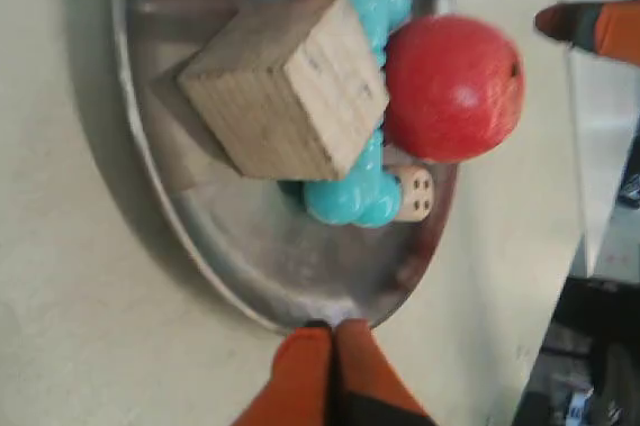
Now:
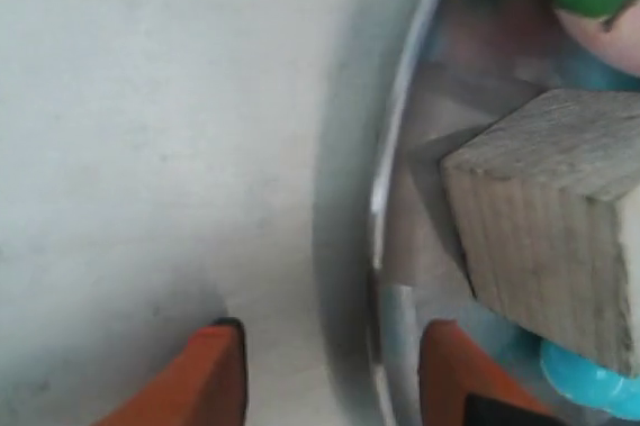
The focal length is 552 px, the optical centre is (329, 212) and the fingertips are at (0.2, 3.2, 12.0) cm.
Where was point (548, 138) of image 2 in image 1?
[241, 42]
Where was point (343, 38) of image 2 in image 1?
[65, 2]
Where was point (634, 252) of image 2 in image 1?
[306, 96]
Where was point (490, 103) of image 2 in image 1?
[199, 30]
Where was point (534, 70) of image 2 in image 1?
[228, 0]
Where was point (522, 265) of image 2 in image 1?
[255, 134]
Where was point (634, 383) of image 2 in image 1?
[366, 196]
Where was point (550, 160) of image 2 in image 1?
[244, 54]
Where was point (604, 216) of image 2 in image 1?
[279, 77]
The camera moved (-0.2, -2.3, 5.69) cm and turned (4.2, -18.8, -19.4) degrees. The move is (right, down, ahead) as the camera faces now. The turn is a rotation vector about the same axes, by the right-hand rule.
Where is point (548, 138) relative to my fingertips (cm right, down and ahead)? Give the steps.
Same point in image 1: (241, 42)
Lens distortion: small
With the camera's turn undone = (241, 42) rotated by (-4.2, 18.8, 19.4) degrees = (475, 94)
Parallax in x = 475 - 548 = -73 px
Pixels from centre = 475 - 329 = 146 px
Depth = (focal length × move right - pixels from centre × move ahead) / parallax = (552 × (-0.2) - 146 × 5.69) / (-73) = (-110.4 - 830.74) / (-73) = -941.14 / (-73) = 12.9 cm
Right of the camera = (x - centre x) × depth / focal length = (548 - 329) × 12.9 / 552 = 5.1 cm
Down from the camera = (y - centre y) × depth / focal length = (138 - 212) × 12.9 / 552 = -1.7 cm
Offset = (right, down, depth) - fingertips = (5.1, -1.7, 12.9) - (0.2, 3.2, 12.0) = (4.9, -4.9, 0.9) cm
Between the fingers? no
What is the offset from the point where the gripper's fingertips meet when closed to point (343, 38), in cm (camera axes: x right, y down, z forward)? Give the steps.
Same point in image 1: (65, 2)
Lens distortion: small, but the shift is too small to rely on once the turn is undone
Depth ≈ 12.6 cm
Right of the camera = (x - centre x) × depth / focal length = (343 - 329) × 12.6 / 552 = 0.3 cm
Down from the camera = (y - centre y) × depth / focal length = (38 - 212) × 12.6 / 552 = -4.0 cm
Offset = (right, down, depth) - fingertips = (0.3, -4.0, 12.6) - (0.2, 3.2, 12.0) = (0.1, -7.2, 0.6) cm
Between the fingers? no
